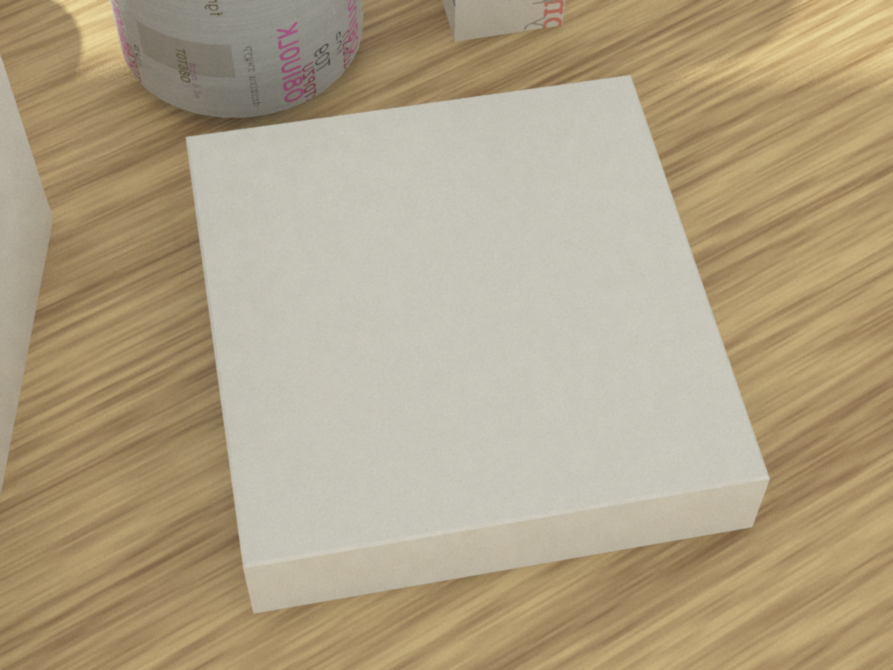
Order pixel 253,472 and pixel 615,99 by distance to the camera: which is closest? Tell me briefly.
=> Weighing pixel 253,472 against pixel 615,99 for camera distance, the nearer is pixel 253,472.
Say the depth of the box at 461,344. (Unit: inches) Roughly is fine. Tell me briefly.
=> In this image, the depth of the box at 461,344 is roughly 16 inches.
From the camera, how far is pixel 620,363 (inches)? Roughly is fine. Tell me briefly.
=> The camera is separated from pixel 620,363 by 16 inches.
